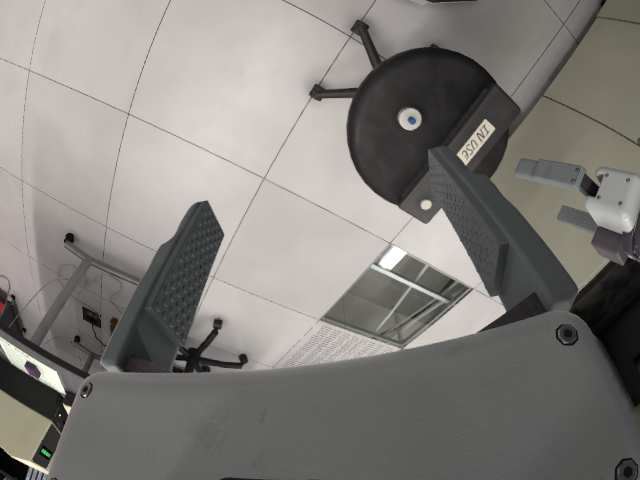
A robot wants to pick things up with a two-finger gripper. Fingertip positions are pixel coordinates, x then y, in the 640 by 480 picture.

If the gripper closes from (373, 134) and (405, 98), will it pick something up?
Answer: No

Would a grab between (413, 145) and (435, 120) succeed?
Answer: No

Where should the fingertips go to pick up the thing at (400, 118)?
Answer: [[396, 129], [420, 105]]

